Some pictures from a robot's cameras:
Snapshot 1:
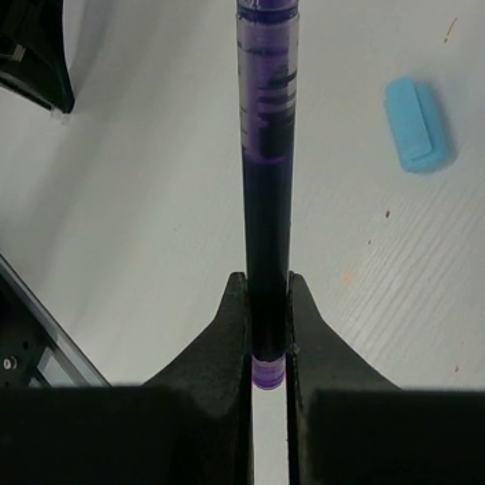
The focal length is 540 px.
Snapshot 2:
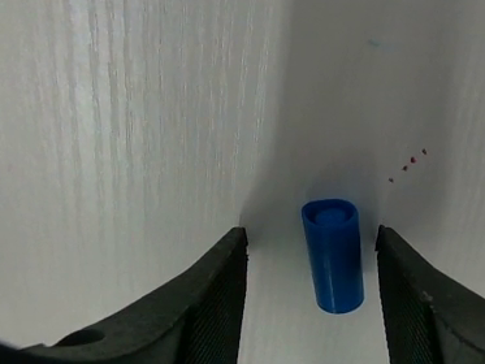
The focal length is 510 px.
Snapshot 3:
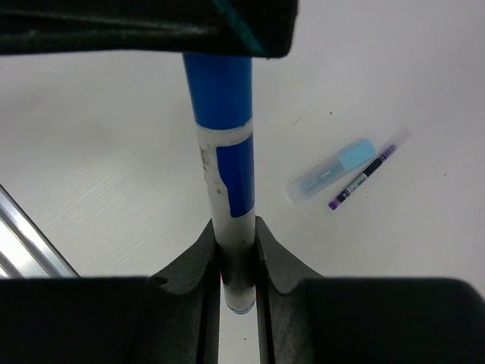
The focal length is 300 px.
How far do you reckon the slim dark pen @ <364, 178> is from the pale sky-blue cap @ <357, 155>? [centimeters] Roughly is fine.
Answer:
3
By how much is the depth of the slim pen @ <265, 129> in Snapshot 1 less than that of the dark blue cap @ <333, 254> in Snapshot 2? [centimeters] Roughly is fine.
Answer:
5
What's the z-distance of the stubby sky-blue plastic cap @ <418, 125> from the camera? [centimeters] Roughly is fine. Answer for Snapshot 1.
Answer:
26
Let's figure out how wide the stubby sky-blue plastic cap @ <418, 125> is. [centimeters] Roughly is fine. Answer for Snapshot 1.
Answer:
3
